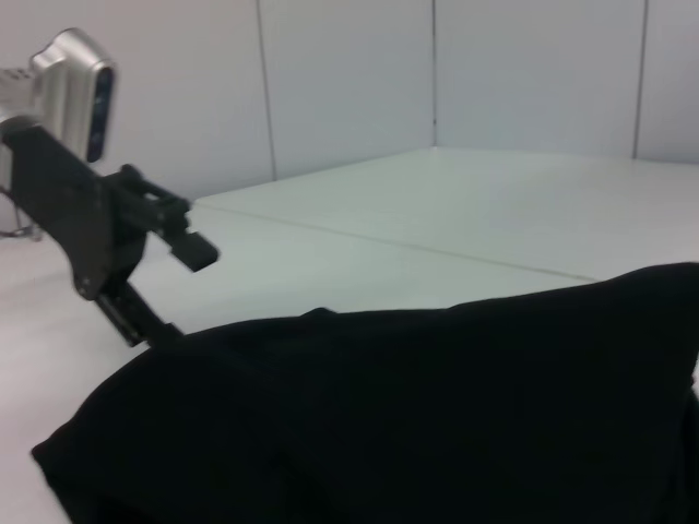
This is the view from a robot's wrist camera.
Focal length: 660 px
> Find how much deeper point (x=558, y=137) is than point (x=60, y=360) in this image. In cm, please. No need to be exact. Use a full sentence.
The distance from the camera to point (x=558, y=137) minus the distance to point (x=60, y=360) comes out to 73 cm.
> how far away is point (x=511, y=114) from the camera in this shot
In cm, please. No need to be exact. Use a full sentence.
Relative to the camera, point (x=511, y=114) sits at a depth of 124 cm.
> In this picture, how far from the camera is point (x=406, y=229) in cm? No need to be exact. Tell me briefly.
The range from the camera to point (x=406, y=229) is 76 cm.
> Please estimate how far point (x=406, y=229) lies from point (x=144, y=91). In cm, please. No need to be exact. Use a full sentence.
Point (x=144, y=91) lies at a distance from point (x=406, y=229) of about 47 cm.
> Tell me the distance from the viewpoint to point (x=144, y=91). In cm, please. No need to be exact. Use a full sentence.
Seen from the camera, point (x=144, y=91) lies at a depth of 97 cm.
